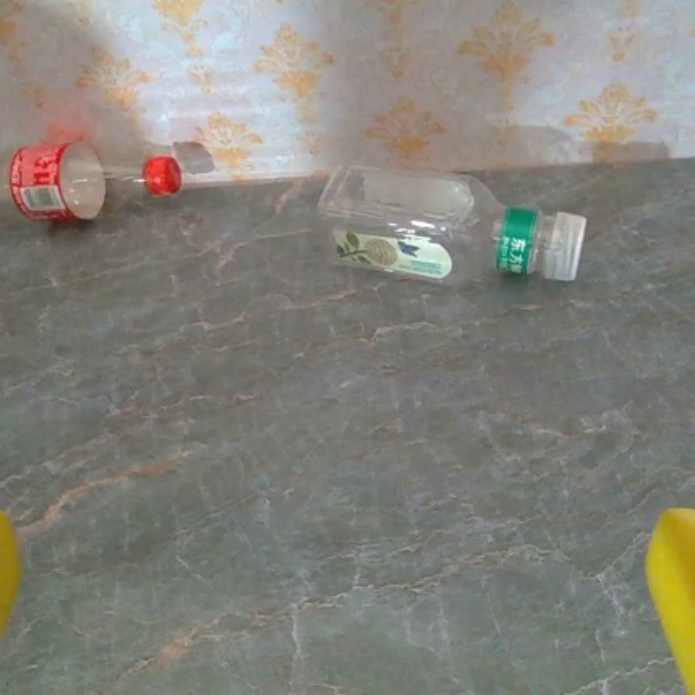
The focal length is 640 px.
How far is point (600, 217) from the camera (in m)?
0.432
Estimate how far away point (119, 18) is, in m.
0.435
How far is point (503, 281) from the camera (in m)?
0.412
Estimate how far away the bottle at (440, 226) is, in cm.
38.3
